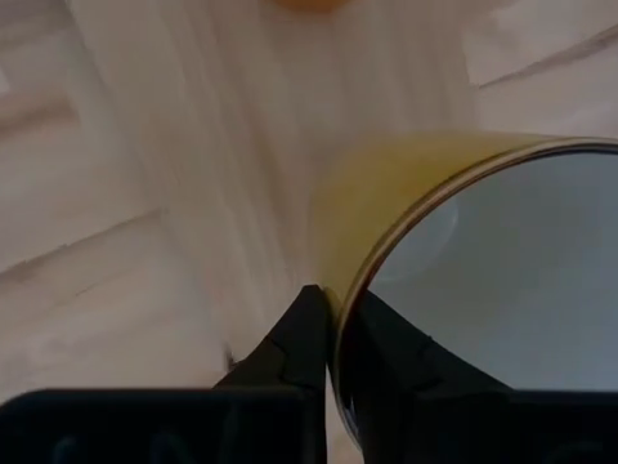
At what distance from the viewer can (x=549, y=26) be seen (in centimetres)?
32.7

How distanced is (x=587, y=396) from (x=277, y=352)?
1.73 inches

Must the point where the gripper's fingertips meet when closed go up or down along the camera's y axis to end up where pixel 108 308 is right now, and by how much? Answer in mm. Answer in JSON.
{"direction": "down", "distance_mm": 33}

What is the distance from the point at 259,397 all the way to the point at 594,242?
13.8 cm

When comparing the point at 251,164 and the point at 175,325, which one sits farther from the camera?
the point at 175,325

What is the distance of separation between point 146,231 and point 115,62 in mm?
111

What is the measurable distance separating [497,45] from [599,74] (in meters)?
0.099

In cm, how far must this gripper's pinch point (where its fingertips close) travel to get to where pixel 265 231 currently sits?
14.9

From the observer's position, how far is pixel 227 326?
263mm

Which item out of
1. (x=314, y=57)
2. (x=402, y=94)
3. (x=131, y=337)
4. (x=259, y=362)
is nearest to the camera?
(x=259, y=362)

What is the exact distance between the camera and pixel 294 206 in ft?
0.834

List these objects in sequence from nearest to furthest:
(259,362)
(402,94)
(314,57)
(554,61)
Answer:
(259,362), (314,57), (402,94), (554,61)

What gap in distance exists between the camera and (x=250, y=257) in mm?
255

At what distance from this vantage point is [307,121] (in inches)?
9.57

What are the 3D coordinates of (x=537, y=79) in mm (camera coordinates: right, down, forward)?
(182, -122, 337)

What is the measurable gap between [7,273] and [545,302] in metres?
0.299

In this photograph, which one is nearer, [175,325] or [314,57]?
[314,57]

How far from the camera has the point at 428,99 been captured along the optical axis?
26.1 cm

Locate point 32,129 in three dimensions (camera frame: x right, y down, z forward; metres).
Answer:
(-0.166, -0.061, 0.244)

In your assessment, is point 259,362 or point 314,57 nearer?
point 259,362

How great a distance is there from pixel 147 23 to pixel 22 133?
107 millimetres

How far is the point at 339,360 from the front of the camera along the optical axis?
0.088 metres

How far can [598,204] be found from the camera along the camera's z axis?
127 mm

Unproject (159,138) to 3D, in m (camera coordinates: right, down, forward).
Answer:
(-0.081, -0.050, 0.223)

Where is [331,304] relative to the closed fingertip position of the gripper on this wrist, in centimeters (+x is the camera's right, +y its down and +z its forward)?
(-0.2, -0.4, -1.4)

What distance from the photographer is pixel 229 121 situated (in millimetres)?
231

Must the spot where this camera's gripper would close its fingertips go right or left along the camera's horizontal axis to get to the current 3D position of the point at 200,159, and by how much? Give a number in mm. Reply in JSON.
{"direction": "left", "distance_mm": 68}
